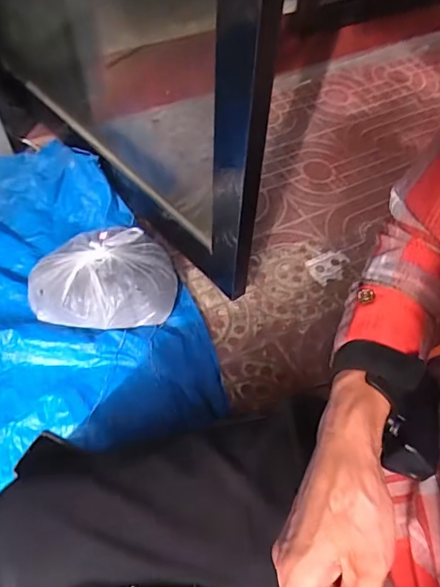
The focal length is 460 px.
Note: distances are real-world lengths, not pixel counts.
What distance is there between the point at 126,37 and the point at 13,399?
1.151 metres

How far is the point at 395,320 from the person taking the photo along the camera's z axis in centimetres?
30.5

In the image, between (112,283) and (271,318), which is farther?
(271,318)

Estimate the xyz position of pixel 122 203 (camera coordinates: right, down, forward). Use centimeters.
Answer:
(-21.4, -19.8, 101.4)

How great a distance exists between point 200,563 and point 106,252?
59.9 centimetres

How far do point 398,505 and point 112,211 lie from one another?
0.836 metres

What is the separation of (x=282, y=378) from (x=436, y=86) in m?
1.307

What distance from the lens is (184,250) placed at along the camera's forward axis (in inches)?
37.99

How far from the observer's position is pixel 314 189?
1205mm

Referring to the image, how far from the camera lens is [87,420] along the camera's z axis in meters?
0.767

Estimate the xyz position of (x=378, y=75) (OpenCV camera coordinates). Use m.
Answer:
(0.551, -0.755, 1.601)

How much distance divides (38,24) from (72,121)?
18.4 cm

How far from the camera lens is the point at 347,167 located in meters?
1.277

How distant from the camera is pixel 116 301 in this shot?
827 millimetres

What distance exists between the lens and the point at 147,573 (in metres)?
0.397

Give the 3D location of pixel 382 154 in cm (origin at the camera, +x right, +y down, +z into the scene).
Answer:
(47.1, -40.3, 132.7)

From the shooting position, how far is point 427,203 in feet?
0.981

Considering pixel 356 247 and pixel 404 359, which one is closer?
pixel 404 359

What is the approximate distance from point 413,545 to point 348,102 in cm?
144.9

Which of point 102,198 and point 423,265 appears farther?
point 102,198

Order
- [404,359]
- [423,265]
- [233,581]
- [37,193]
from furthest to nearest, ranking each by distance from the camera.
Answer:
[37,193] → [233,581] → [423,265] → [404,359]

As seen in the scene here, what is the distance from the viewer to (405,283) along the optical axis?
32.2cm

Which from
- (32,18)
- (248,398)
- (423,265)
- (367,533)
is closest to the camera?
(367,533)
